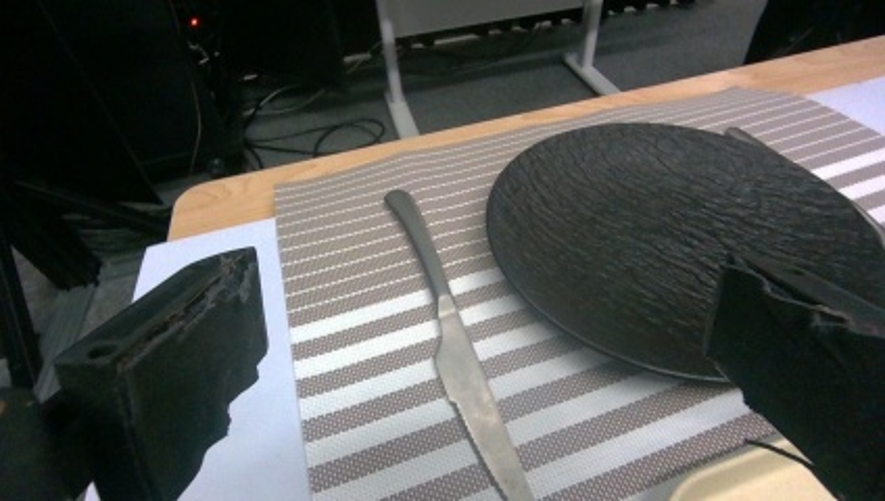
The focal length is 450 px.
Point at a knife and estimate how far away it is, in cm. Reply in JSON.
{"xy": [449, 345], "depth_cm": 23.4}
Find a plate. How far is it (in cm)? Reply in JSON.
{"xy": [677, 241], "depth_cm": 26.6}
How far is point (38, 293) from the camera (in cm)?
112.6
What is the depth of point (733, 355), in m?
0.085
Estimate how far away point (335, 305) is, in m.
0.259
